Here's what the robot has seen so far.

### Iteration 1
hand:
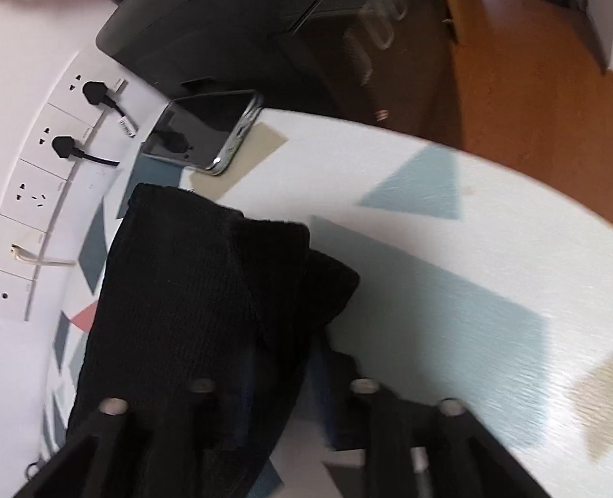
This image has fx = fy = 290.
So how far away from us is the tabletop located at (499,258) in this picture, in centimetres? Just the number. 10.7
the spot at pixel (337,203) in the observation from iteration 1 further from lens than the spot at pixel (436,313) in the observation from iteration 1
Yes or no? Yes.
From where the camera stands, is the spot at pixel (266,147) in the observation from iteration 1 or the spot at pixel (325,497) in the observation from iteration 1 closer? spot at pixel (325,497) in the observation from iteration 1

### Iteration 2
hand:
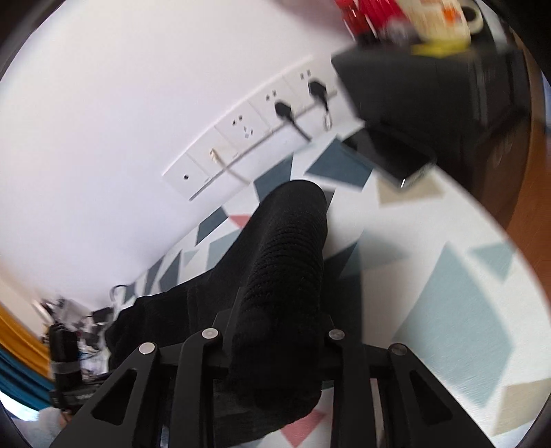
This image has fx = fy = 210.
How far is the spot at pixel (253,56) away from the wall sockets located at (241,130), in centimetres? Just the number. 14.8
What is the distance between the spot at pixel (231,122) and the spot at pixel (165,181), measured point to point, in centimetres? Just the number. 19.4

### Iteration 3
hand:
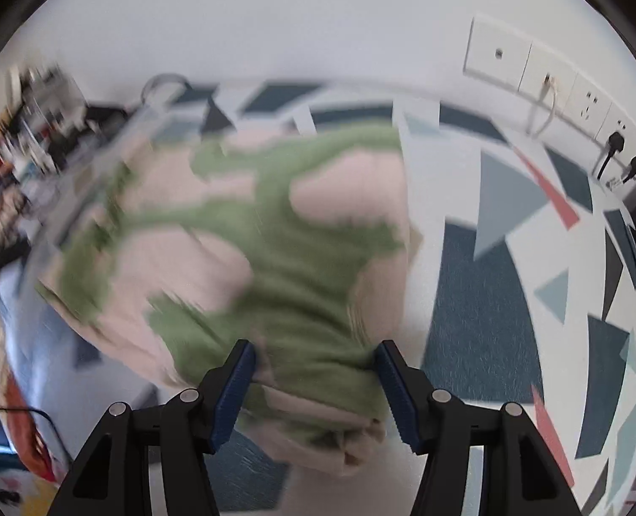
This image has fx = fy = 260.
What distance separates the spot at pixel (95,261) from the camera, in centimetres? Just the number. 16.4
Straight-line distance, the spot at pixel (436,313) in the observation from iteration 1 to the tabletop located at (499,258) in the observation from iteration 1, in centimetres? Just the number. 3.7
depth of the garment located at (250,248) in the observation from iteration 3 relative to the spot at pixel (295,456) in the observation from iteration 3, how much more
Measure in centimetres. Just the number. 6.0

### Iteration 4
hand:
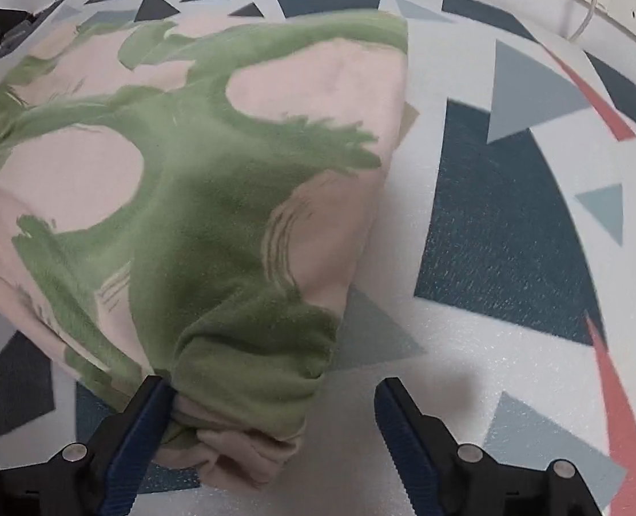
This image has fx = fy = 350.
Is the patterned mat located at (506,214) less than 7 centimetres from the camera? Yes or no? No.
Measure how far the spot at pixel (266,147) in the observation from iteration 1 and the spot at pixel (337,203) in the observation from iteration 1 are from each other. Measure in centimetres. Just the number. 7.5
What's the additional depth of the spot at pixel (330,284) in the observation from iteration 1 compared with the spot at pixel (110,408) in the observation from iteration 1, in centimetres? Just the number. 6.0
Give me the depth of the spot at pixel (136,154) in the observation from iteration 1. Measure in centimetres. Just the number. 30.0
